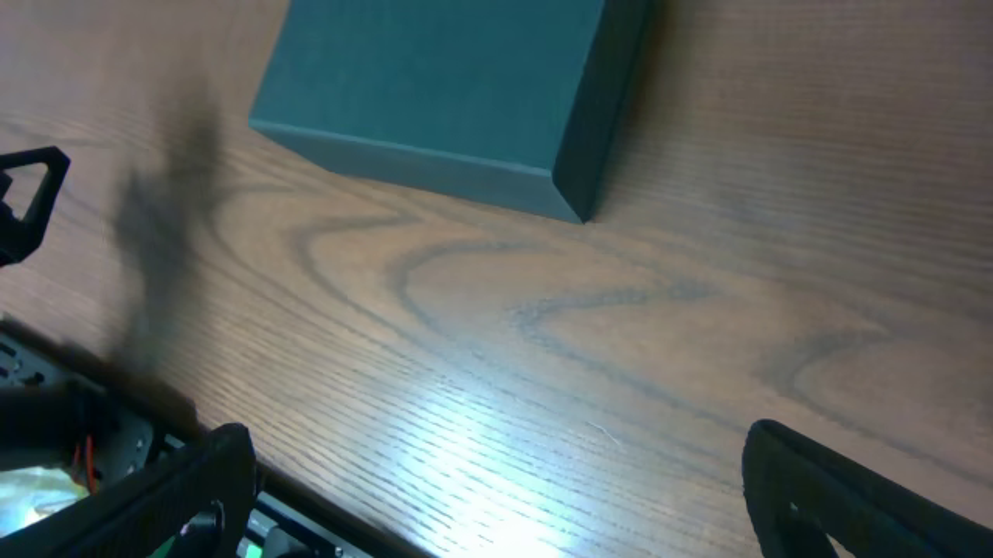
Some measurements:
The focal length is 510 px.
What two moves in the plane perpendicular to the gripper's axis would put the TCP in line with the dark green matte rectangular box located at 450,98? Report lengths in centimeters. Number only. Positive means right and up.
[-2.1, 4.8]
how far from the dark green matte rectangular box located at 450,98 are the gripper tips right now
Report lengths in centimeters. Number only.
19.8
